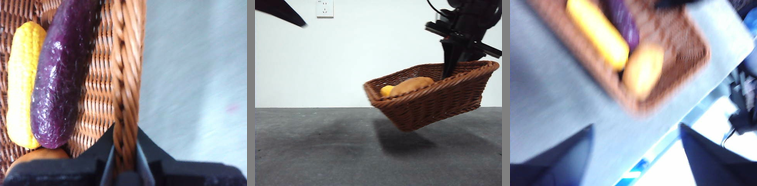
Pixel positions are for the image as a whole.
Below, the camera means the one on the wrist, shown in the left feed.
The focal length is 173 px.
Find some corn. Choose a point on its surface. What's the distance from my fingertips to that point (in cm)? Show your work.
Where the fingertips would meet: at (128, 134), depth ≈ 12.3 cm
Corn: at (21, 85), depth ≈ 18.9 cm
Ahead = object depth - fingertip depth = 18.9 - 12.3 = 6.6 cm
Right of the fingertips ≈ -11.5 cm
Down from the fingertips ≈ -3.7 cm
Distance = sqrt(ahead^2 + right^2 + down^2) = sqrt(6.6^2 + (-11.5)^2 + (-3.7)^2) = 13.8 cm
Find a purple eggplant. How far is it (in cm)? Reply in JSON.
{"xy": [61, 73], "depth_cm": 15.9}
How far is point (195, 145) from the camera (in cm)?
23.8
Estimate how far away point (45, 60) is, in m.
0.16
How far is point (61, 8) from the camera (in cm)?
15.7
